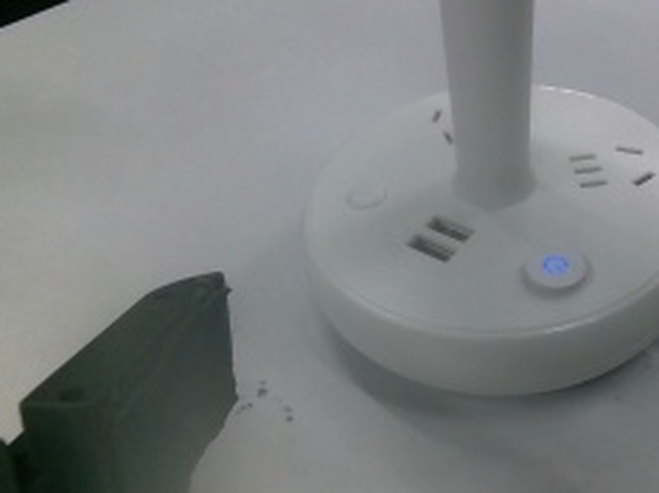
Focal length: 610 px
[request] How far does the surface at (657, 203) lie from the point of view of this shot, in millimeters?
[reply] 153 mm
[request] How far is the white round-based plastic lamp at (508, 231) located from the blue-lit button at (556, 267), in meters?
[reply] 0.019 m
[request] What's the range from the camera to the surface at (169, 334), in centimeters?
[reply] 6.8 cm
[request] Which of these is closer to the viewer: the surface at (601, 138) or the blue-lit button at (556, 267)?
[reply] The blue-lit button at (556, 267)
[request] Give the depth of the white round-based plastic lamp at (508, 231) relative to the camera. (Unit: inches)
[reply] 6.2 in
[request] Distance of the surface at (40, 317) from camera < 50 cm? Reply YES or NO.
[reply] YES
